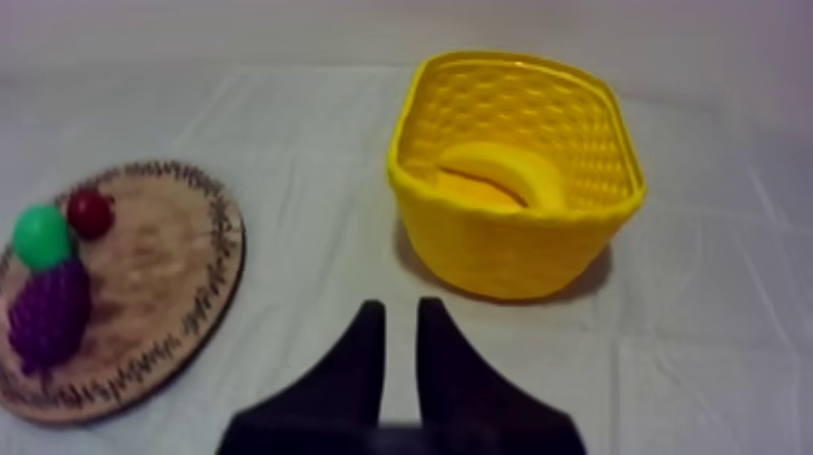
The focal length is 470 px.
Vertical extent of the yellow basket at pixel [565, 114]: 10.8 centimetres
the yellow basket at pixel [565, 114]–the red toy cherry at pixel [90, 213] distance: 47.3 centimetres
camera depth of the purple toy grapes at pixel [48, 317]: 27.5 centimetres
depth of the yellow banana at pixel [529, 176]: 45.5 centimetres
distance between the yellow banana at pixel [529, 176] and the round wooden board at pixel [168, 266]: 34.8 centimetres
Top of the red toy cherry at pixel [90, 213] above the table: 4.2 centimetres
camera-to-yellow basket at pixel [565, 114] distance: 43.9 centimetres
